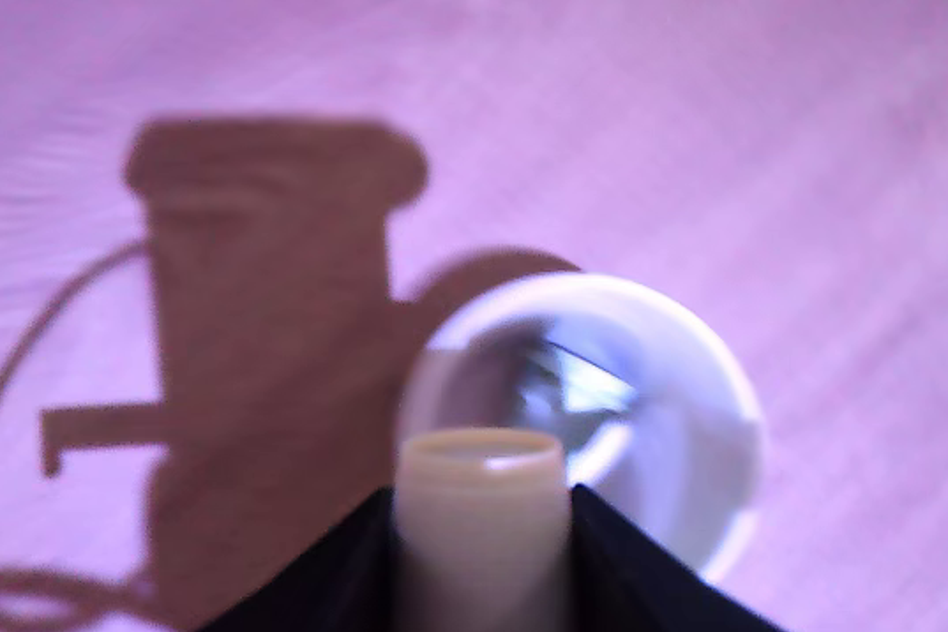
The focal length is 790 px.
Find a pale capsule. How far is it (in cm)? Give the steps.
Location: (477, 583)
Edge pixels: (394, 589), (571, 589)
Size in pixels = 571 - 394 = 177 px
Real size ≈ 2.4 cm
Depth = focal length × real size / size in pixels = 790 × 2.4 / 177 = 10.7 cm
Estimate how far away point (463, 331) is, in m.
0.186
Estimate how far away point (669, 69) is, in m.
0.287
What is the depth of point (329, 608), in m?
0.089
